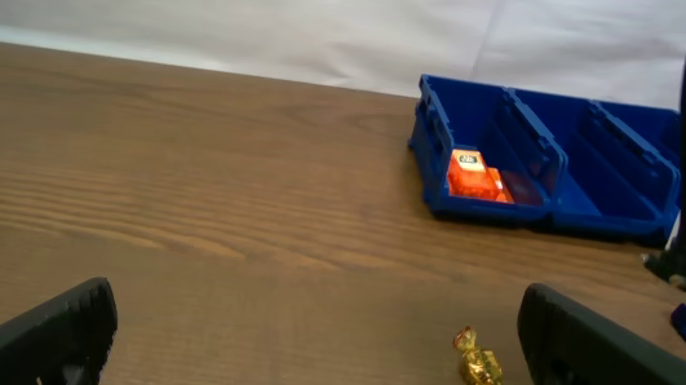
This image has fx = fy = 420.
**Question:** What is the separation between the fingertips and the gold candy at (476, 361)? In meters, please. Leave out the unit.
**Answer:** 0.215

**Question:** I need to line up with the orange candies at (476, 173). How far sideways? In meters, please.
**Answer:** right 0.139

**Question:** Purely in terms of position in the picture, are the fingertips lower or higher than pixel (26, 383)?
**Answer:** Higher.

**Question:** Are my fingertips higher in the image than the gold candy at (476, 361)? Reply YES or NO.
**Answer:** YES.

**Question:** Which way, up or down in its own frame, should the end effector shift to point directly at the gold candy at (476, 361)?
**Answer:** down

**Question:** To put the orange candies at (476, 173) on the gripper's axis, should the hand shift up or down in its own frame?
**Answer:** down

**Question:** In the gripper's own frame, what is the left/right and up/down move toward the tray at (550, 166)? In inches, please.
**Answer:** right 7.5, down 3.7

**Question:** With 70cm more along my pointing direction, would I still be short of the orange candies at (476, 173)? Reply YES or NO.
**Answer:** NO.

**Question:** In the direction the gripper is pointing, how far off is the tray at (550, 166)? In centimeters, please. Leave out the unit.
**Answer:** 25.7

